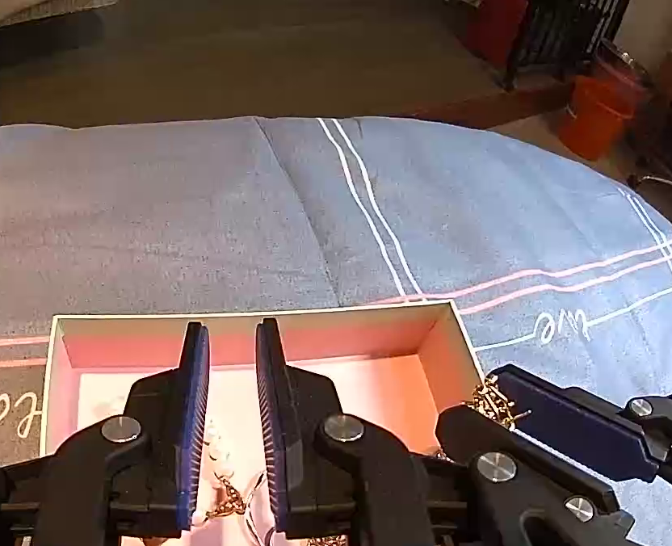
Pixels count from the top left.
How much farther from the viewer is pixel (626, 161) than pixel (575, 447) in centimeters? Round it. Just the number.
186
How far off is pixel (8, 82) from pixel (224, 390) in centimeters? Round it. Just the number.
144
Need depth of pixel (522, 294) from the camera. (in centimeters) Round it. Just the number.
34
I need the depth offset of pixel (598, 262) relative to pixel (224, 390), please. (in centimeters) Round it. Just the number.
14
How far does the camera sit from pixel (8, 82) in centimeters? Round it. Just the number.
117
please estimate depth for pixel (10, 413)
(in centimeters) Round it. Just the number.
20
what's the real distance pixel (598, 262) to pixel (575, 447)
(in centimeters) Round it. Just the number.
31
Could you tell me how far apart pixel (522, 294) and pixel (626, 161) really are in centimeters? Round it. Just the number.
212
